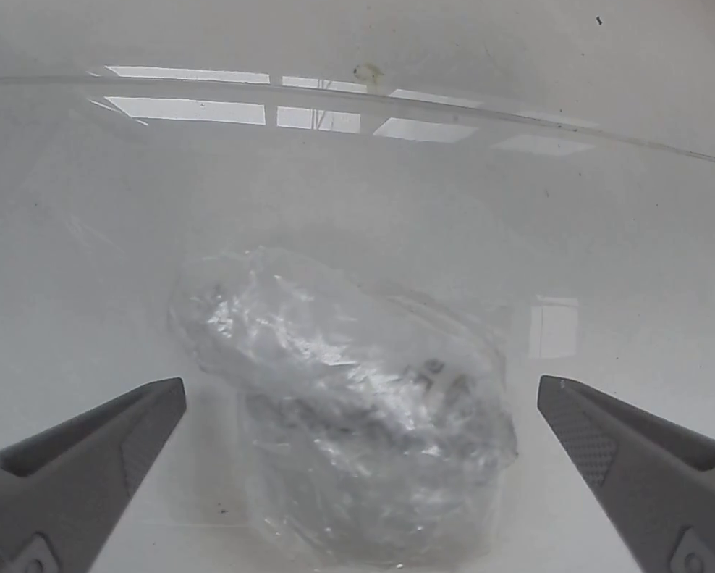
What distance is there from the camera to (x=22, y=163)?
94 mm

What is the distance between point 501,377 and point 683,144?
6.57 inches

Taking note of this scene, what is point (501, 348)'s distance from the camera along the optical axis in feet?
0.45

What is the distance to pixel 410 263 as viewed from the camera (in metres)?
0.12

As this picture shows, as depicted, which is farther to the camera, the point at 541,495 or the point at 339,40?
the point at 541,495

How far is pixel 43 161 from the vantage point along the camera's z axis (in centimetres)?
9.6

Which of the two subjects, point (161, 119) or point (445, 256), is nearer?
point (161, 119)

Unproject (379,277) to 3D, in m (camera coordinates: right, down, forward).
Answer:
(0.007, -0.003, 0.123)

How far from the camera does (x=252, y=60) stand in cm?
10.7

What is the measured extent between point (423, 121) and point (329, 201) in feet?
0.15

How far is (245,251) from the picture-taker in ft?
0.37

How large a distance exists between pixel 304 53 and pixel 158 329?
0.10m

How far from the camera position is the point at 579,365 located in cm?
14.6

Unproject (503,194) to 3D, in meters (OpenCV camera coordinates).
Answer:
(0.055, -0.033, 0.131)

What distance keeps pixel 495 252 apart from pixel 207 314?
10.1 cm

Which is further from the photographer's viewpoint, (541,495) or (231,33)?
(541,495)

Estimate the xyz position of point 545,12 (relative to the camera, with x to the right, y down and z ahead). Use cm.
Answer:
(8.9, -12.0, 13.0)

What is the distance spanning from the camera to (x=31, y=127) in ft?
0.30

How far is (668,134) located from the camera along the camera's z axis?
0.501 ft

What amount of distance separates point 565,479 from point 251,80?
20.5 cm

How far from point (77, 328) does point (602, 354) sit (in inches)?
7.88
